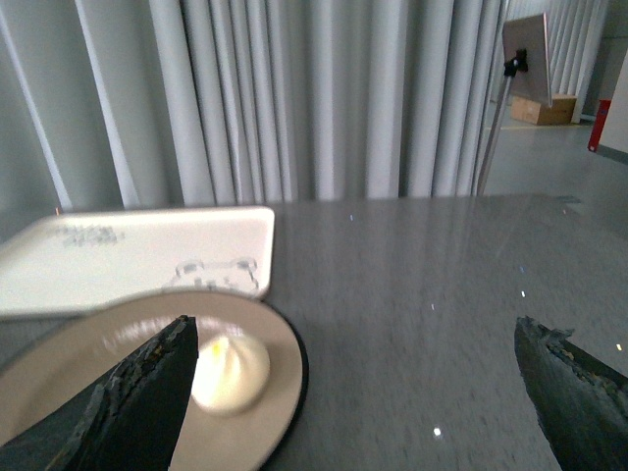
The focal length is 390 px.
Q: Lining up with the plate at (55, 370) — what's the left/right and up/down move for the gripper in inches? No need to be exact. Answer in a sentence.
A: You'd go 9 inches left and 7 inches down.
Q: Depth to the plate at (55, 370), please. Report lengths in inches. No need to be exact. Tell me briefly.
A: About 12 inches.
